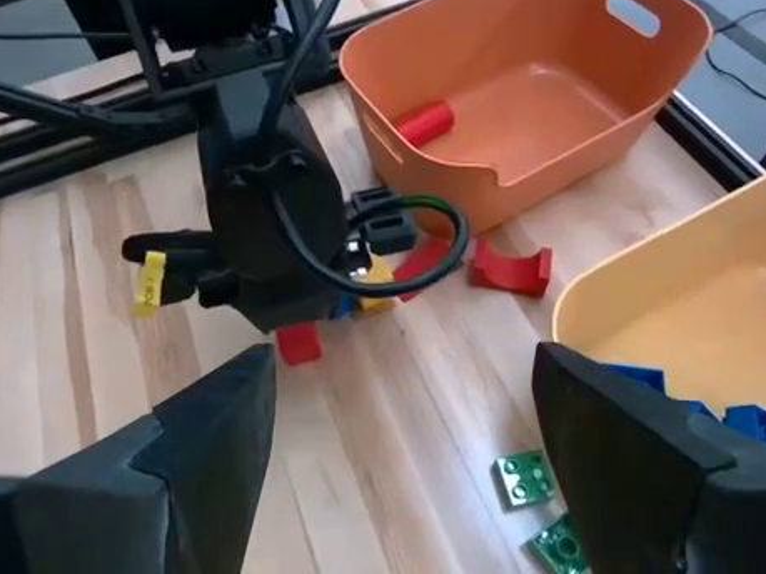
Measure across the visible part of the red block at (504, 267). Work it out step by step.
True size ≈ 6.2 cm
Edge pixels: (471, 262), (549, 274)
Size in the image = √((549 − 471)² + (274 − 262)²) = 79 px
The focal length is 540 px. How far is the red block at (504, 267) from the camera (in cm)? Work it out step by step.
Distance = focal length × true size / size in the image = 540 × 6.2 / 79 = 42.4 cm
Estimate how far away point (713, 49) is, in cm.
186.9
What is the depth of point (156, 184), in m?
0.57
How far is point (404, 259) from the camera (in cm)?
47.6
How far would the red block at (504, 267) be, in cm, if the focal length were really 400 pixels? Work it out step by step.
Distance = focal length × true size / size in the image = 400 × 6.2 / 79 = 31.4 cm
